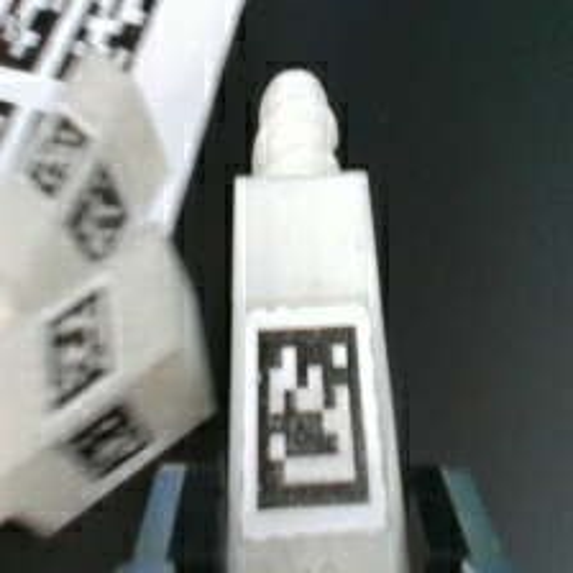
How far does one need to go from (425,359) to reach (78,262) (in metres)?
0.130

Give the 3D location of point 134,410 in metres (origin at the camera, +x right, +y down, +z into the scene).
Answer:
(-0.049, 0.022, 0.126)

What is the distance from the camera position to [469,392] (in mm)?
131

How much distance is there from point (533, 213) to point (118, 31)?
208 mm

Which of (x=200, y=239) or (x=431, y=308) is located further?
(x=200, y=239)

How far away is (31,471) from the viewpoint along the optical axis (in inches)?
4.79

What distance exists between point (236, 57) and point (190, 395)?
107 millimetres

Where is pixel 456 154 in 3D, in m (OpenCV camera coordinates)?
(0.065, -0.028, 0.160)

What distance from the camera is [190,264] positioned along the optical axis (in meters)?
0.166

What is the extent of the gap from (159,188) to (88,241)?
0.034 meters

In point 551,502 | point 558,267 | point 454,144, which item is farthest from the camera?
point 454,144

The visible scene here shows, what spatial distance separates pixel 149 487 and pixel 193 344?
0.106 feet

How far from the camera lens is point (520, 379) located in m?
0.130

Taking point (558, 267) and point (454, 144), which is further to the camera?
point (454, 144)

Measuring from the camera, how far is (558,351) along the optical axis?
13.1 cm

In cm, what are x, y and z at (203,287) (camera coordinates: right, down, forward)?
(-3.5, 0.1, 16.1)

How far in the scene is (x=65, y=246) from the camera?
150 millimetres

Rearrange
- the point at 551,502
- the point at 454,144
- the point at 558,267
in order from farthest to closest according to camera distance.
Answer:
the point at 454,144 → the point at 558,267 → the point at 551,502

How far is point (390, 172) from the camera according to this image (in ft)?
0.533

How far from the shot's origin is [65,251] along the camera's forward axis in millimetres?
150

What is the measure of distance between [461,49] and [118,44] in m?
0.174

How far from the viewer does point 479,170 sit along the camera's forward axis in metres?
0.156

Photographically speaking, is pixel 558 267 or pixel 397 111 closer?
pixel 558 267
